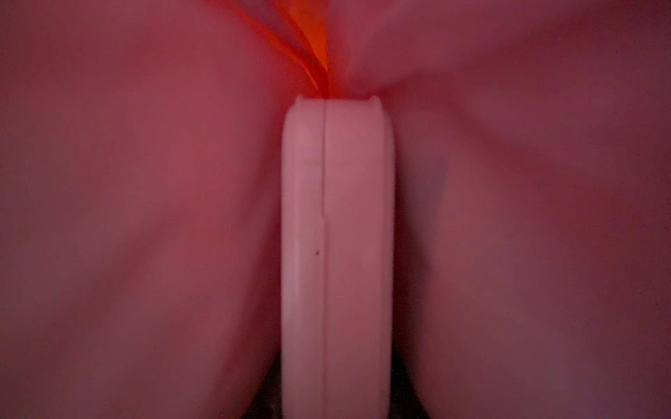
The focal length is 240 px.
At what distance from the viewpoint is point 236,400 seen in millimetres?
66

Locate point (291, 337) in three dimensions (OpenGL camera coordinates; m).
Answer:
(-0.010, -0.027, -0.056)

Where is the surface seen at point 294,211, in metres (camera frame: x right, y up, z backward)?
(-0.009, 0.001, -0.054)

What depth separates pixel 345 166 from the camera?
54 millimetres

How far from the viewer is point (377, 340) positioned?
57 millimetres

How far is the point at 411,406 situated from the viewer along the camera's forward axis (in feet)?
0.207

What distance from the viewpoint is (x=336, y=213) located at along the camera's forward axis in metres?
0.054

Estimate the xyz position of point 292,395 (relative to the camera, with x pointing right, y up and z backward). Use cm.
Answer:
(-1.0, -4.1, -5.7)

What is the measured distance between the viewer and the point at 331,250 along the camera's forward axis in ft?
0.177

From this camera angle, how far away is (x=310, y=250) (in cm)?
5.4

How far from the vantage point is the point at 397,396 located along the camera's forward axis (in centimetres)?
6.9

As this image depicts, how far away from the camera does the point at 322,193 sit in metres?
0.054
